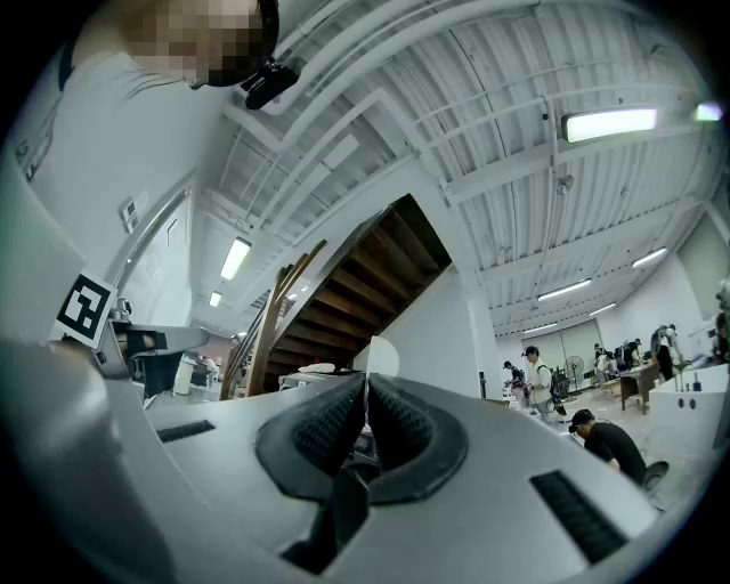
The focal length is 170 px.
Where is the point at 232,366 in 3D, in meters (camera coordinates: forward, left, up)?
(2.550, 2.512, -1.406)

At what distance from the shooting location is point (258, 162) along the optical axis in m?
1.19

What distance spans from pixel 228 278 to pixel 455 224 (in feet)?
10.91

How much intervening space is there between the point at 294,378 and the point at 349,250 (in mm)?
1161

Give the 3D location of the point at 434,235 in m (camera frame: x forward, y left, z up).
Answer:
(1.893, -0.779, 0.652)

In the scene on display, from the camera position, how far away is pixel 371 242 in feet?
5.30

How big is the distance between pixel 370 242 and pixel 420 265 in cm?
85.7

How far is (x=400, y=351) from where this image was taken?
7.379 ft

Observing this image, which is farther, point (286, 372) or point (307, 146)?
point (286, 372)

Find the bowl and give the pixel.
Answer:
(382, 356)

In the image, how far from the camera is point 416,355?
209.5 centimetres

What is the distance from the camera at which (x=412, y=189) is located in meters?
1.24

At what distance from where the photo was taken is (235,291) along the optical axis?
341.7cm

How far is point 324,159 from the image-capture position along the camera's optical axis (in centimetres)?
99.8

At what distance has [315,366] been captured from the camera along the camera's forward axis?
131.2cm

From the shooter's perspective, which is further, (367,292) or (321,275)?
(367,292)

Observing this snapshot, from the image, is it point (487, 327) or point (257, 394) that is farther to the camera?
point (487, 327)

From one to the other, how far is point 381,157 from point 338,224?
715 mm
